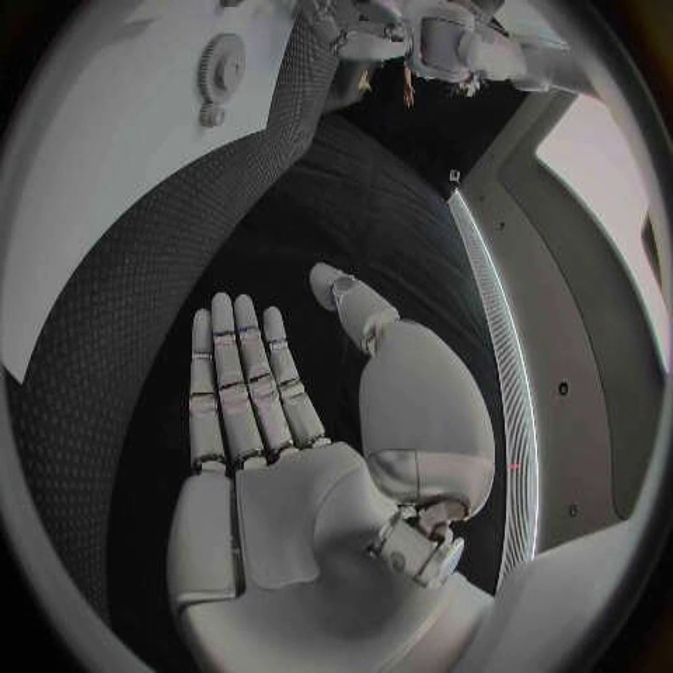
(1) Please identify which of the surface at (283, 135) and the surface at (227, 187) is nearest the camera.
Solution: the surface at (227, 187)
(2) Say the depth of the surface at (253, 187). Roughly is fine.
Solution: approximately 32 cm
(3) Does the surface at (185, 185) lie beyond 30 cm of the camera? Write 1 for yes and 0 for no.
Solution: 0
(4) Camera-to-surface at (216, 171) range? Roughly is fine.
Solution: approximately 19 cm
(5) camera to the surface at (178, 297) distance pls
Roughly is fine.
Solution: approximately 22 cm
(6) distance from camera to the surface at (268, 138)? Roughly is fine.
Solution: approximately 27 cm
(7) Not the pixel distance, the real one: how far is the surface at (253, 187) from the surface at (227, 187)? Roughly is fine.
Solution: approximately 11 cm
